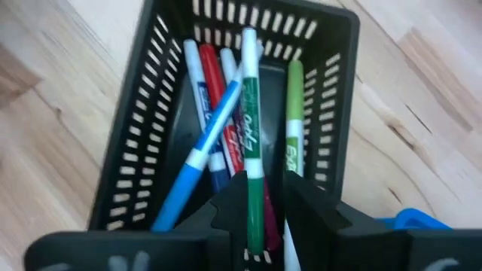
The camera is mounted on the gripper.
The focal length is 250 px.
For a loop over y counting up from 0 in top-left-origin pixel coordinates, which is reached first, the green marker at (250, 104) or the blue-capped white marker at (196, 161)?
the green marker
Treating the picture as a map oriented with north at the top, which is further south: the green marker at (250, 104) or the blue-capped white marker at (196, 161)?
the blue-capped white marker
